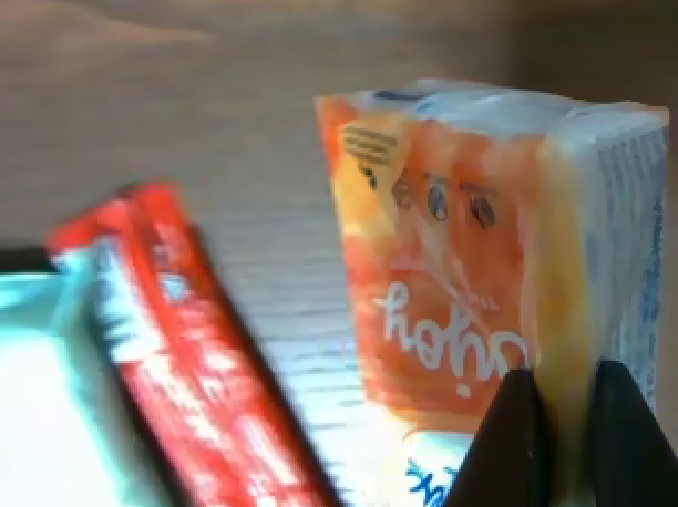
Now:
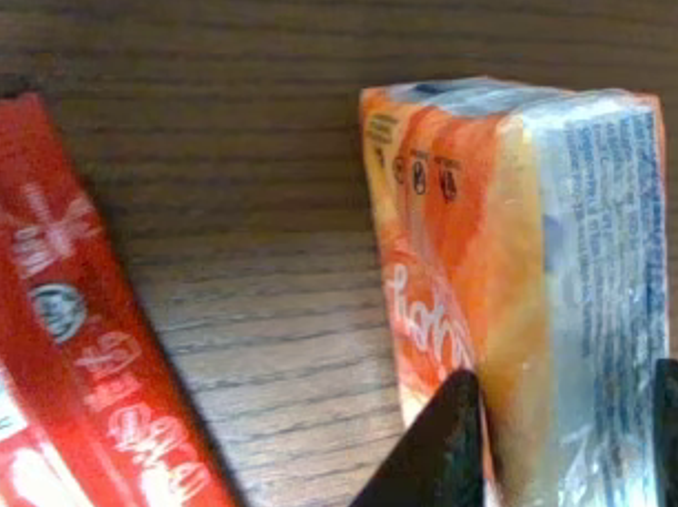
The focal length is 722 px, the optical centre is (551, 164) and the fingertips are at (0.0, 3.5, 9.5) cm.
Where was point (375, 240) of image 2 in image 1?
[344, 258]
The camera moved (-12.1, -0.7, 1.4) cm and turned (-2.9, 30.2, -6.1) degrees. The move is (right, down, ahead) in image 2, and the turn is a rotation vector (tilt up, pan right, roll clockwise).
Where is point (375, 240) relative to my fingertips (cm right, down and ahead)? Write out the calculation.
In image 1: (344, 258)
Lens distortion: small
With the camera's turn undone = (344, 258) rotated by (2.9, -30.2, 6.1) degrees = (-210, 192)
Disparity in x = -210 - 375 = -585 px
Pixels from centre = -210 - 551 = -761 px
Depth = (focal length · move right - pixels from centre · move ahead) / disparity = (722 · (-12.1) - (-761) · 1.4) / (-585) = (-8736.2 - (-1065.4)) / (-585) = -7670.8 / (-585) = 13.1 cm
Right of the camera = (x - centre x) · depth / focal length = (375 - 551) · 13.1 / 722 = -3.2 cm
Down from the camera = (y - centre y) · depth / focal length = (240 - 164) · 13.1 / 722 = 1.4 cm
From the fingertips = (right, down, depth) - fingertips = (-3.2, 1.4, 13.1) - (0.0, 3.5, 9.5) = (-3.2, -2.1, 3.6) cm
Between the fingers? no
